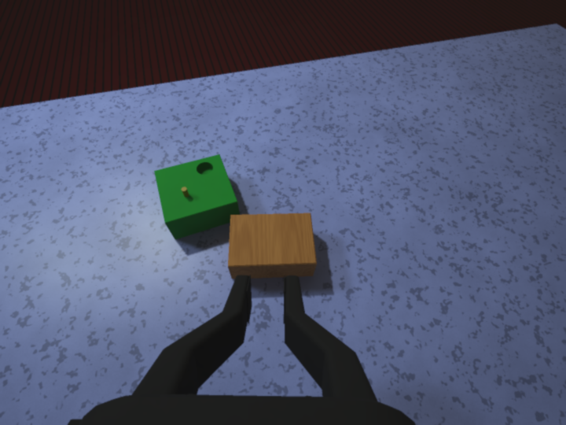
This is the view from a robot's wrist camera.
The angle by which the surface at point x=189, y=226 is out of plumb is 0 deg.
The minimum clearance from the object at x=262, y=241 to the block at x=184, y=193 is 1.0 centimeters.
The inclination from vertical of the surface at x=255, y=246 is 90 deg.
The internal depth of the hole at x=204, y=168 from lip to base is 0.7 centimeters.
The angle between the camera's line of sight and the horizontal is 57 deg.
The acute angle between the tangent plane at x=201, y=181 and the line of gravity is 90 deg.
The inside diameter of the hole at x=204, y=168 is 1.6 centimeters.
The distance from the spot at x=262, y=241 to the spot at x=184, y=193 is 8.2 centimeters.
